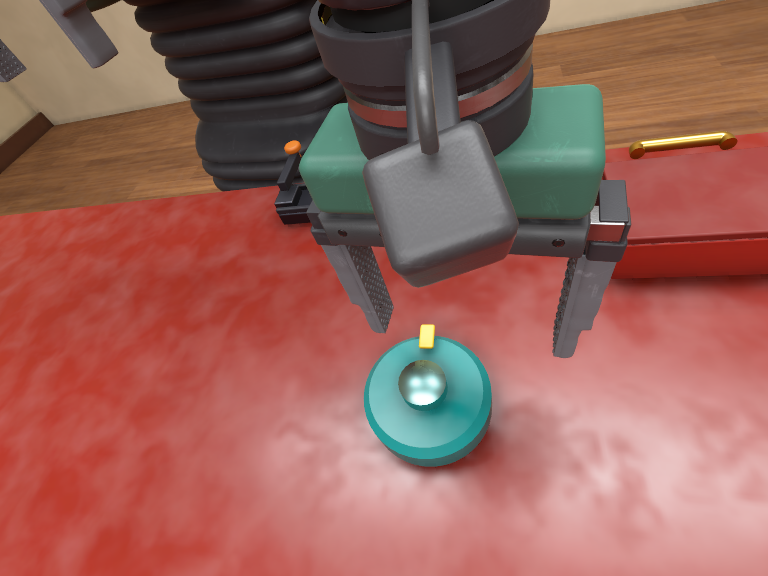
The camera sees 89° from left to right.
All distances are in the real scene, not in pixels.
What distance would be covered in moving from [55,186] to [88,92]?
3.083 feet

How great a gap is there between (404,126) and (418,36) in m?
0.05

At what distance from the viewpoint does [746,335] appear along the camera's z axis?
29.7cm

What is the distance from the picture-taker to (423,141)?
0.07 m

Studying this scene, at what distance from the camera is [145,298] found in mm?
484

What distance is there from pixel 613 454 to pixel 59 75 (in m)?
4.05

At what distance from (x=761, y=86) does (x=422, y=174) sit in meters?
2.29

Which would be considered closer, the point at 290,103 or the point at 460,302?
the point at 460,302

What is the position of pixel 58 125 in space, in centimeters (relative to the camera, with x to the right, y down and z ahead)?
(-270.7, -135.2, 325.7)

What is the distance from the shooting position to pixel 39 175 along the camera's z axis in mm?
2724

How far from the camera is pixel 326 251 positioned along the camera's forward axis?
0.22 meters

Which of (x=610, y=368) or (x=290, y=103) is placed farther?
(x=290, y=103)

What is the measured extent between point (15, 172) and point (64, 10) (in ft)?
11.89

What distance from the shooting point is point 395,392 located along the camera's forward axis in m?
0.30

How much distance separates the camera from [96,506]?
33.5 centimetres

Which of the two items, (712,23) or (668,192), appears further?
(712,23)

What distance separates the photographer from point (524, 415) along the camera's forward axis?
29.9 cm

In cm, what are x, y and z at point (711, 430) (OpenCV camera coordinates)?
(22.2, 9.7, 26.5)

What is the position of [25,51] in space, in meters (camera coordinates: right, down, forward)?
(-2.553, -1.684, 2.789)

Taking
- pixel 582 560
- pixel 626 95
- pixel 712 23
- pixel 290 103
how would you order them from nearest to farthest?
pixel 582 560 < pixel 290 103 < pixel 626 95 < pixel 712 23

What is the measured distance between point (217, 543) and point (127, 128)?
11.156 ft

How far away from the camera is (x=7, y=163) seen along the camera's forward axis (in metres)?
2.95

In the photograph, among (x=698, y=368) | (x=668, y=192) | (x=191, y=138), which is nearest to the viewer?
(x=698, y=368)
